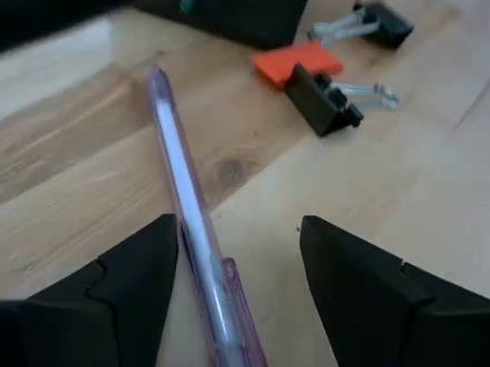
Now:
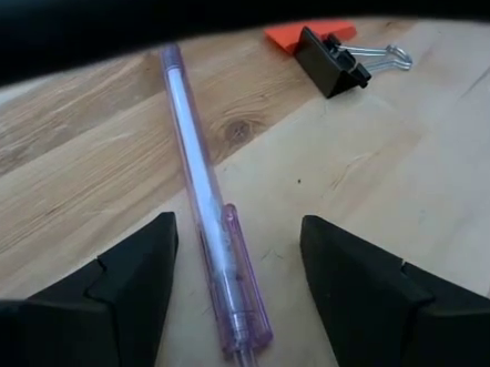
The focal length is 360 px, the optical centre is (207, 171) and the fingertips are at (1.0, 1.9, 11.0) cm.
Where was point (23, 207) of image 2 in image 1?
out of view
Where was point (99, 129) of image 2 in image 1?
[81, 168]
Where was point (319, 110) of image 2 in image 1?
[314, 149]
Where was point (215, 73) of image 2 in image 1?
[206, 108]
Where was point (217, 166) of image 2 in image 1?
[212, 213]
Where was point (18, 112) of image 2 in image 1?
out of view
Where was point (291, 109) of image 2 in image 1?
[284, 148]
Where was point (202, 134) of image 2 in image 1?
[195, 170]
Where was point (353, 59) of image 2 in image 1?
[343, 96]
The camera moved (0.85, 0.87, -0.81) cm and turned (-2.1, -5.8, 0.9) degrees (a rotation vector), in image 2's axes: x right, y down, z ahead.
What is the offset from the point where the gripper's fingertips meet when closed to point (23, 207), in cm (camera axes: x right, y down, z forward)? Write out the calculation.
Same point in image 1: out of view, so can't triangulate
Depth by eye ≈ 9.6 cm
Right of the camera = (x − centre x) × depth / focal length = (23 − 207) × 9.6 / 360 = -4.9 cm
Down from the camera = (y − centre y) × depth / focal length = (207 − 171) × 9.6 / 360 = 1.0 cm
From the fingertips = (right, down, depth) − fingertips = (-4.9, 1.0, 9.6) − (1.0, 1.9, 11.0) = (-5.9, -0.9, -1.4) cm
Would closing now pinch that exact spot? no
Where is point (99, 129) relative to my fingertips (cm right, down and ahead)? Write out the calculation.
Same point in image 1: (81, 168)
Lens distortion: small
Corrected for the turn = (81, 168) rotated by (2.1, 5.8, -0.9) degrees = (120, 157)
Shift in y = 157 − 129 = 28 px
Pixels from centre = 157 − 171 = -14 px
Depth = (focal length × move down − pixels from centre × move ahead) / shift = (360 × 0.87 − (-14) × (-0.81)) / 28 = (313.2 − 11.34) / 28 = 301.86 / 28 = 10.8 cm
Right of the camera = (x − centre x) × depth / focal length = (99 − 207) × 10.8 / 360 = -3.2 cm
Down from the camera = (y − centre y) × depth / focal length = (129 − 171) × 10.8 / 360 = -1.3 cm
From the fingertips = (right, down, depth) − fingertips = (-3.2, -1.3, 10.8) − (1.0, 1.9, 11.0) = (-4.2, -3.2, -0.2) cm
Would closing now pinch that exact spot? no
